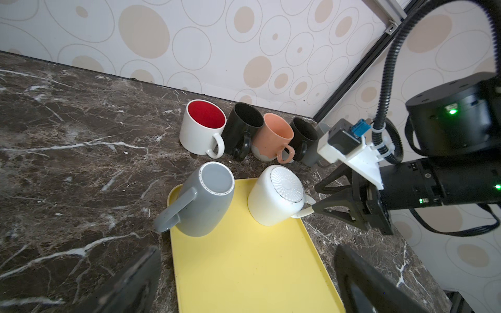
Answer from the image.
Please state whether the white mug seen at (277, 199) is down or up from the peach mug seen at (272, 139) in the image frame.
down
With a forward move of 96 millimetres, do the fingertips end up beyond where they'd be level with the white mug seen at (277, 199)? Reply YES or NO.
NO
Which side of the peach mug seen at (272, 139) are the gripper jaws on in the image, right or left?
left
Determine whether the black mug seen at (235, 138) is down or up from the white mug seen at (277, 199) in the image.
up
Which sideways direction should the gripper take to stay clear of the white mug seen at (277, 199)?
left
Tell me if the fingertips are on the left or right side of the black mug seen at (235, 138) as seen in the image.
right
